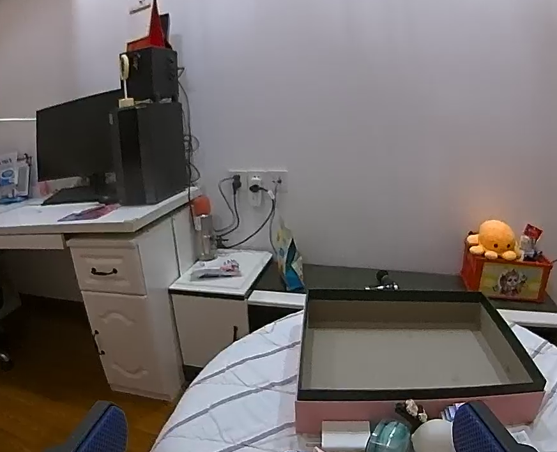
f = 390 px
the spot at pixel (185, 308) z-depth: 1.38 meters
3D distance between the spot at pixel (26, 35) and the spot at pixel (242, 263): 1.70 meters
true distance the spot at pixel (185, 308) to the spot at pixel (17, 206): 1.06 meters
